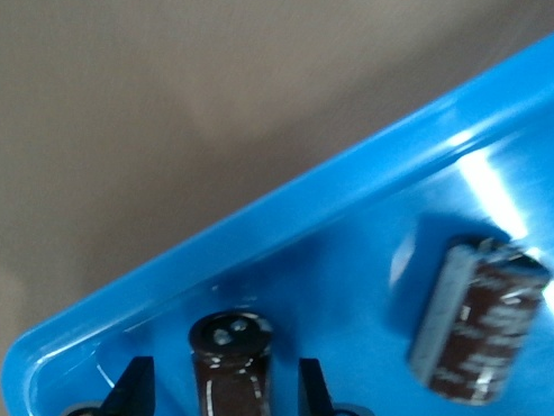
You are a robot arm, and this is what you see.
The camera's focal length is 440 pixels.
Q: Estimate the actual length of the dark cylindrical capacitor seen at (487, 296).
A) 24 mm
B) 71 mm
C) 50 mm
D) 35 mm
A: C
